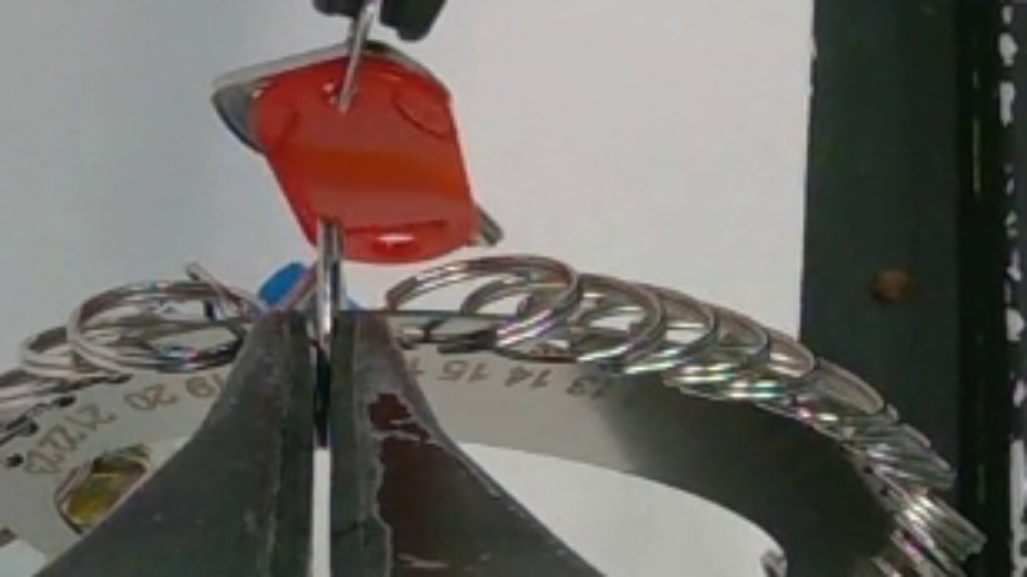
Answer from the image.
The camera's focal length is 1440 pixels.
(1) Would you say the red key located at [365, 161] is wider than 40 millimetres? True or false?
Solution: false
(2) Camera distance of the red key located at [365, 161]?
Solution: 16 centimetres
